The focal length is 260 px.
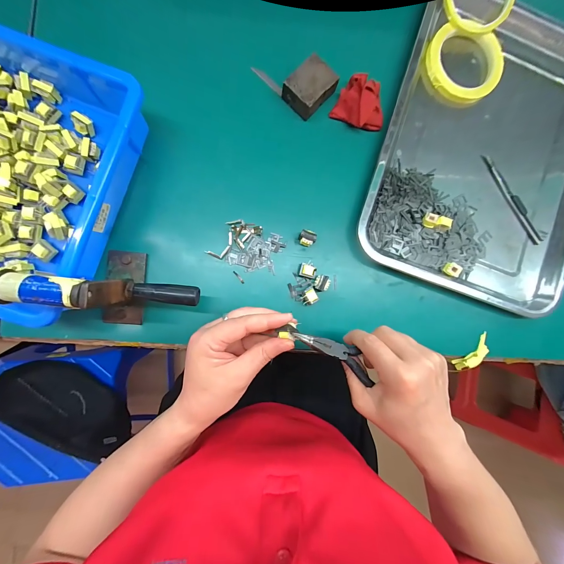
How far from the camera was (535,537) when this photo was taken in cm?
145.9

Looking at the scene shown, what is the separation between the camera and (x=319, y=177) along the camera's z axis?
340mm

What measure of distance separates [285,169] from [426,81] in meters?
0.228

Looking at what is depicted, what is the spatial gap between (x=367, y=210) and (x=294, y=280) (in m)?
0.122

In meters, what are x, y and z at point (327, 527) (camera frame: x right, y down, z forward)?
(0.032, 0.172, 0.184)

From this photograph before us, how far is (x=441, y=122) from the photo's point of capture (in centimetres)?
35.5

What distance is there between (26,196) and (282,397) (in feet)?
1.309

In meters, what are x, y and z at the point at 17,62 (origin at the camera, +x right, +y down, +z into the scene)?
(-0.273, -0.227, 0.271)

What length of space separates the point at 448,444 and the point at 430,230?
23.7cm

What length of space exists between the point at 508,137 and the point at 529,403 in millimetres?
1179

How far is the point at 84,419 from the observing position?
1.718 feet

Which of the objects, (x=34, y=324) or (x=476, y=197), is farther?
(x=476, y=197)

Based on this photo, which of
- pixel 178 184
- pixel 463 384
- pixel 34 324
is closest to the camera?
pixel 34 324

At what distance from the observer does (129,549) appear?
173 millimetres

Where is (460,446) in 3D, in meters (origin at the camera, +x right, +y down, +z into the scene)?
(0.159, 0.147, 0.235)

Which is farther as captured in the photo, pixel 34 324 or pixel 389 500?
pixel 34 324

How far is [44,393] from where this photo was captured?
1.682 ft

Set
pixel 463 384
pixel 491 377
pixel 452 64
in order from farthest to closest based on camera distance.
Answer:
pixel 491 377 → pixel 463 384 → pixel 452 64

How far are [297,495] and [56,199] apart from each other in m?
0.359

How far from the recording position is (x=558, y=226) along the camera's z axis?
1.181 ft

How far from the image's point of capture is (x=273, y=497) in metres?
0.197

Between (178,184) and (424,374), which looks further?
(178,184)

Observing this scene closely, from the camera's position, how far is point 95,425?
1.735ft
